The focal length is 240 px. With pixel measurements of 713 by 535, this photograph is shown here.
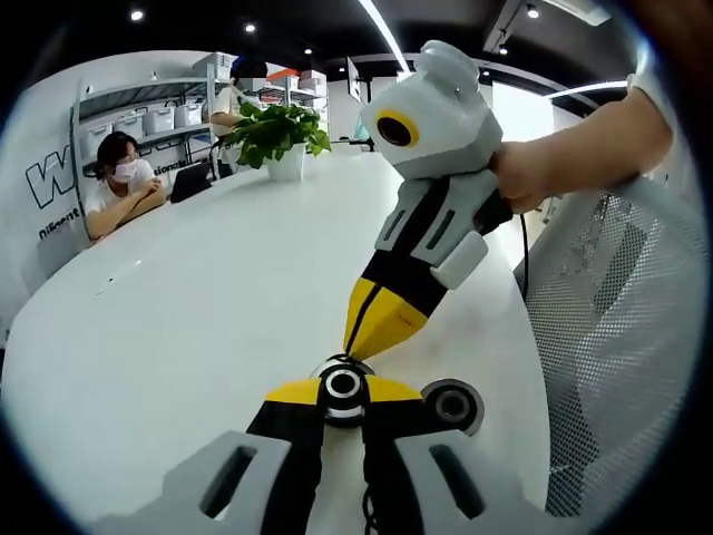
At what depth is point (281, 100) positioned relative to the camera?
3040 millimetres

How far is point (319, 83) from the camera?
3.50m

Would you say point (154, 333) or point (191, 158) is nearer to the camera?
point (154, 333)

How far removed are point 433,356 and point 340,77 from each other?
6516mm

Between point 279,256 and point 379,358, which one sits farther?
point 279,256

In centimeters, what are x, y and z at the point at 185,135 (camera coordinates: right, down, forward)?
(-179.3, -146.9, 174.8)

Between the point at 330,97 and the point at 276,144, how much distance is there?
5.60 metres

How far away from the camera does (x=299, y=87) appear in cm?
328.6

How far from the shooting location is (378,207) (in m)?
0.45

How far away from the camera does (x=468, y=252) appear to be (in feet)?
0.37

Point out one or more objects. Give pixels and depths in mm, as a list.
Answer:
- held wheel (343, 385): 127 mm

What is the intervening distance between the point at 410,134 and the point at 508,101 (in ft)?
20.86

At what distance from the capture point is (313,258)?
0.931ft

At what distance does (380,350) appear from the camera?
0.14 m

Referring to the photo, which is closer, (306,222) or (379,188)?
(306,222)

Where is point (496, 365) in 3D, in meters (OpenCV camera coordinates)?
(0.109, 0.070, 0.143)

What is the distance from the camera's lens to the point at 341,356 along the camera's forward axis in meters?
0.14

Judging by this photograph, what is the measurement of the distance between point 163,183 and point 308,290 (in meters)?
2.53
